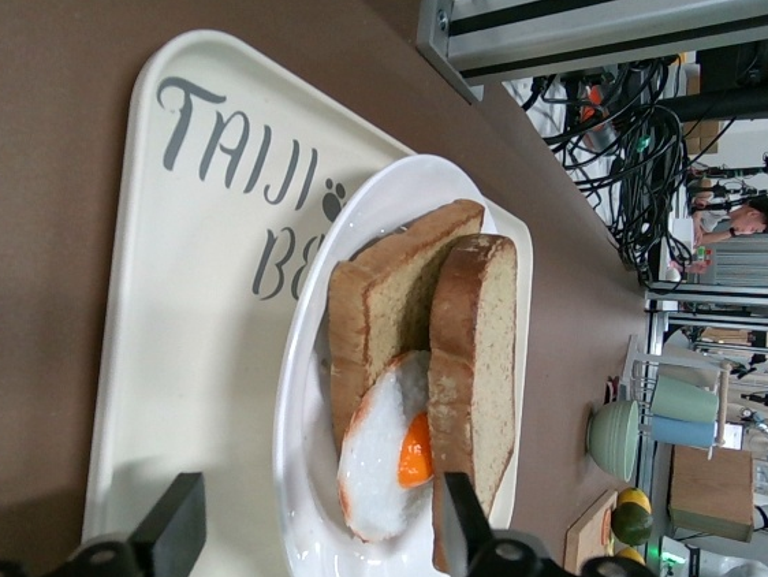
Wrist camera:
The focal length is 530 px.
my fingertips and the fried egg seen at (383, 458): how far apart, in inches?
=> About 2.4 inches straight-line.
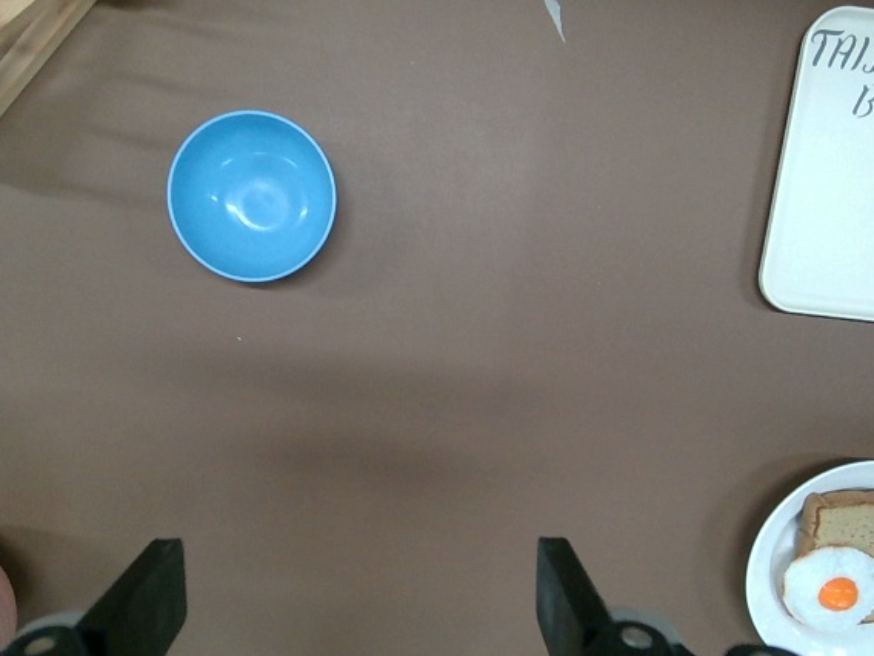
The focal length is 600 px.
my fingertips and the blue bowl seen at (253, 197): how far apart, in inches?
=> About 16.0 inches straight-line.
